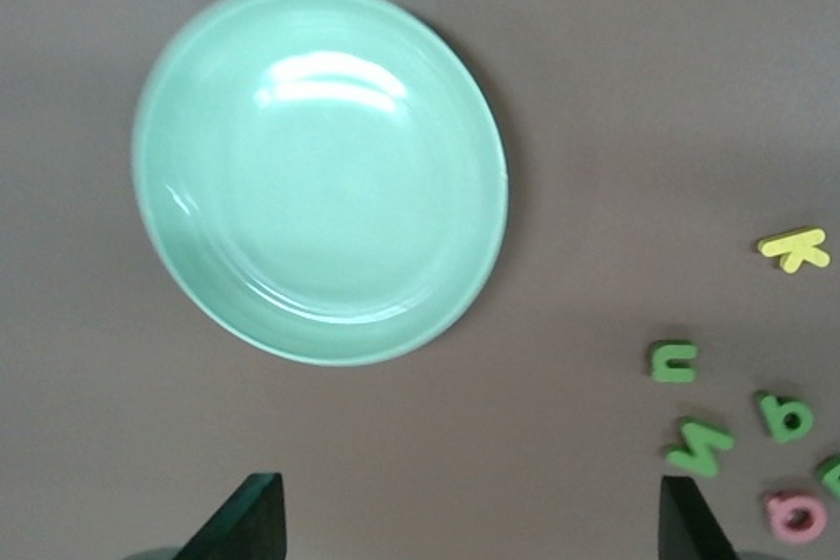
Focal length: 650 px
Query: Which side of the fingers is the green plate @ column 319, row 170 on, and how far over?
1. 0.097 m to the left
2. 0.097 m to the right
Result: 1
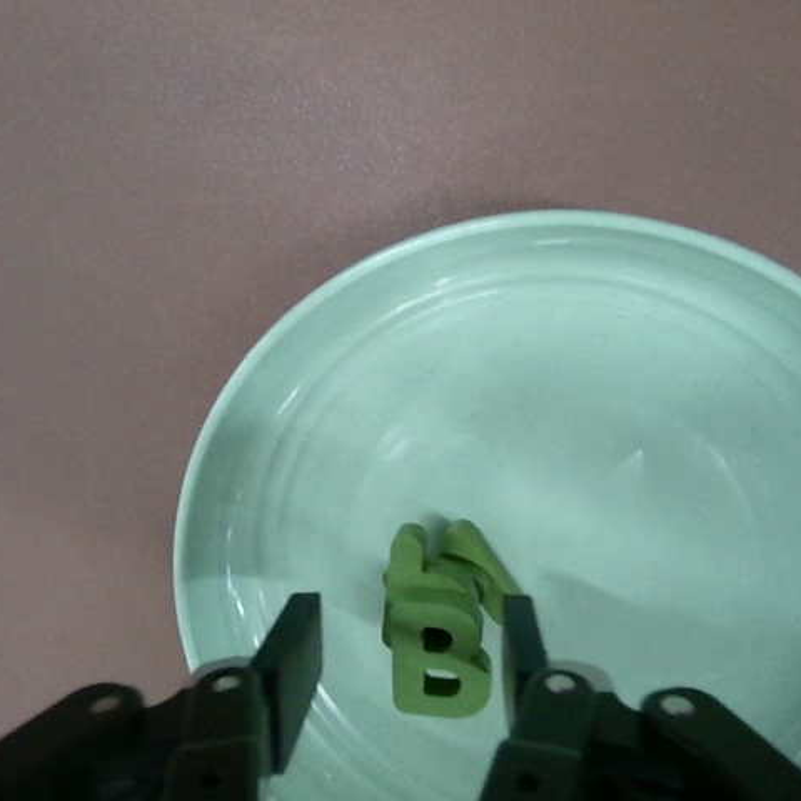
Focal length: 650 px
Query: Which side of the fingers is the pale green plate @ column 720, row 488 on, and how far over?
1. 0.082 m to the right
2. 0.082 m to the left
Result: 1
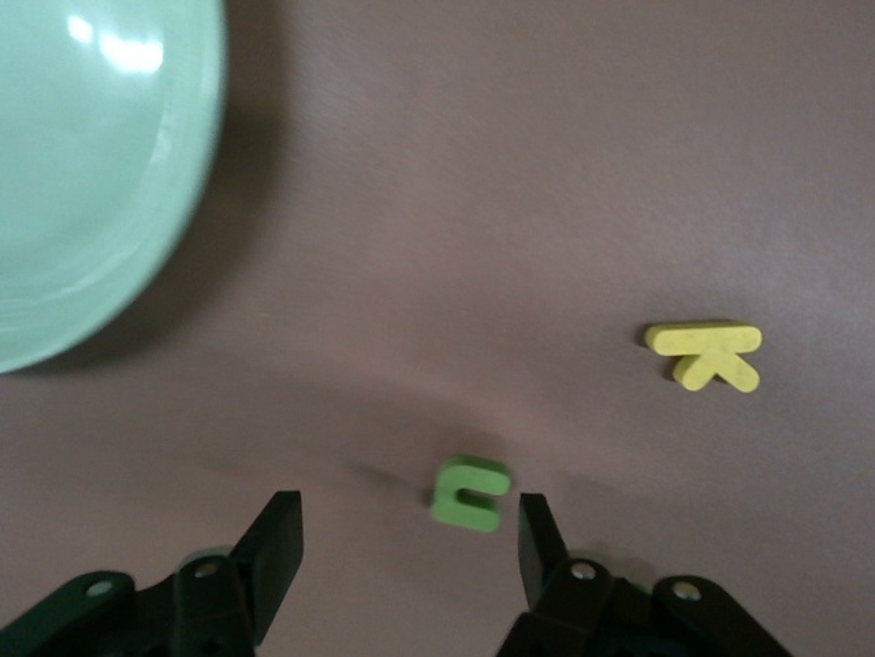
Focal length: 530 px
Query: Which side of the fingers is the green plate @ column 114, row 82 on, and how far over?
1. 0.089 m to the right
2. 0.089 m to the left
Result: 2
